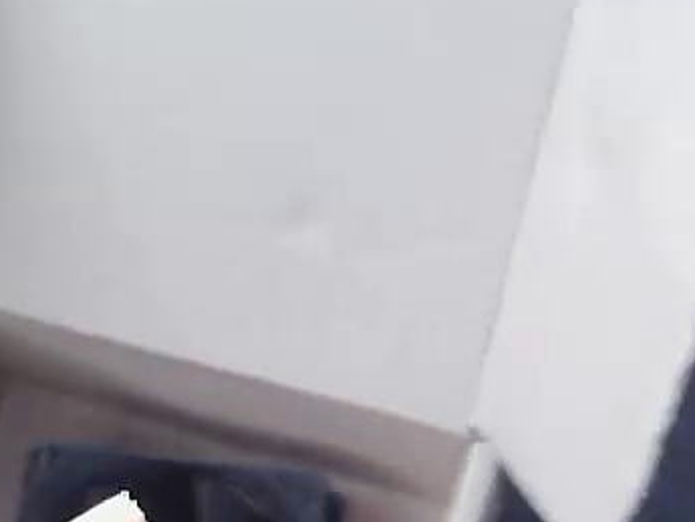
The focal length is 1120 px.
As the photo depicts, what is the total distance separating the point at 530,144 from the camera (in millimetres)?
228

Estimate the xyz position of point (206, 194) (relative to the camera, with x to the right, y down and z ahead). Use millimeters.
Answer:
(-32, -15, 249)

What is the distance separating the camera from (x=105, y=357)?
0.929 ft

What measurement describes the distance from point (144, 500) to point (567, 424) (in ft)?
0.536

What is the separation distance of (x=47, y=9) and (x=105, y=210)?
0.173 feet

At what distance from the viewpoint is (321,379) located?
247 mm

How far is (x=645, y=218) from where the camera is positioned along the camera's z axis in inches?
6.86

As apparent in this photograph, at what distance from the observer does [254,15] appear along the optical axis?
23.9cm

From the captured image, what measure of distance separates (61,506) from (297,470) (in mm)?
72

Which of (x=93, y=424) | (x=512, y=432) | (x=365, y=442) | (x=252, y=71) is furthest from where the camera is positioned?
(x=93, y=424)

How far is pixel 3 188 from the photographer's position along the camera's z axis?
26.4 cm

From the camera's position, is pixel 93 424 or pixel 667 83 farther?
pixel 93 424

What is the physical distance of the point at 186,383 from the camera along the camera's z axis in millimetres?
280

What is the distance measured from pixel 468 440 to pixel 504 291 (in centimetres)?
3.5

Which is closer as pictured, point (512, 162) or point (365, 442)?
point (512, 162)

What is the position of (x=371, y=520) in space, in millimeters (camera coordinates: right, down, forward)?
(7, 77, 323)

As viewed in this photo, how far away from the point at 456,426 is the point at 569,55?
0.084 meters

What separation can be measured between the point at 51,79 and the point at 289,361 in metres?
0.090

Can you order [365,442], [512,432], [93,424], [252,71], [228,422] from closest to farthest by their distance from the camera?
[512,432], [252,71], [365,442], [228,422], [93,424]

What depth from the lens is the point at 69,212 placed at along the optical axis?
259 mm

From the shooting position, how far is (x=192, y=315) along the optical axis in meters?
0.254

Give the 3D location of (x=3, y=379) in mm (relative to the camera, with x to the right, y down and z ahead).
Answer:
(-115, 38, 351)

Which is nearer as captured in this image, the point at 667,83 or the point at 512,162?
the point at 667,83
